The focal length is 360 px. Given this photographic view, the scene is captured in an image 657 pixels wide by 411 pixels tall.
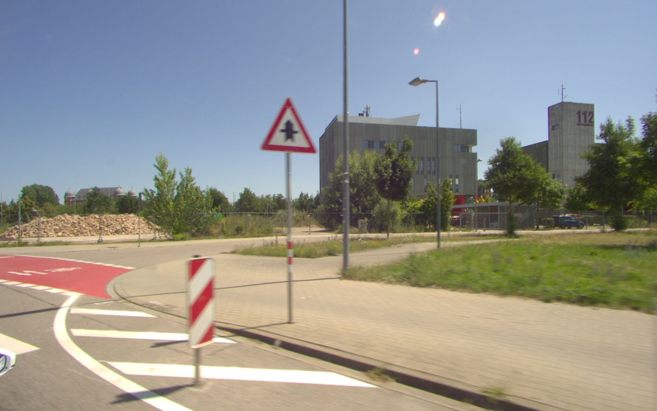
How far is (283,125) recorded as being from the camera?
4790 millimetres

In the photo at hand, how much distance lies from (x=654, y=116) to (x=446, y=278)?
611 inches

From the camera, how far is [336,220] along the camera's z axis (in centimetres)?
3703

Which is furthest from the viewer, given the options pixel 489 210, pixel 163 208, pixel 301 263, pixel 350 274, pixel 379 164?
pixel 489 210

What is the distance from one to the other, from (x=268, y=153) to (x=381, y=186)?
18179 millimetres

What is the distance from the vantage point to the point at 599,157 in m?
30.4

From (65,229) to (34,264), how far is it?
29965mm

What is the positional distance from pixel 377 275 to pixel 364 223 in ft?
88.2

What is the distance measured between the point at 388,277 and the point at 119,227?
133 ft

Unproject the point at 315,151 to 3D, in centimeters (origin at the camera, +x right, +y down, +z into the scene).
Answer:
(-18, -73, 499)

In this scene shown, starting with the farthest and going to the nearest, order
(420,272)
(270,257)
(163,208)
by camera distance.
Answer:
(163,208) → (270,257) → (420,272)

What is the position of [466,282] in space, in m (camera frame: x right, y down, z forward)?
(2.72, 1.46, 6.97)

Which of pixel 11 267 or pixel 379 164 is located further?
pixel 379 164

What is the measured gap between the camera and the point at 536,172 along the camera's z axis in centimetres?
2591

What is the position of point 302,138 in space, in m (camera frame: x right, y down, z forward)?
(-0.36, -0.88, 4.90)

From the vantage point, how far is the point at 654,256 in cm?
1154

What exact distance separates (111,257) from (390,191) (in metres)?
15.3

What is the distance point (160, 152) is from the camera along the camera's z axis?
90.2ft

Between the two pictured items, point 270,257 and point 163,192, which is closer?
point 270,257

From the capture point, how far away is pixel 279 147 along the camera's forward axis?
4747 millimetres

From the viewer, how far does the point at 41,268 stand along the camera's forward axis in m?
11.6

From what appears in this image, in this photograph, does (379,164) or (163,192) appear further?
(163,192)

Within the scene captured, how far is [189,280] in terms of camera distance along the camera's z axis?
28.7 ft
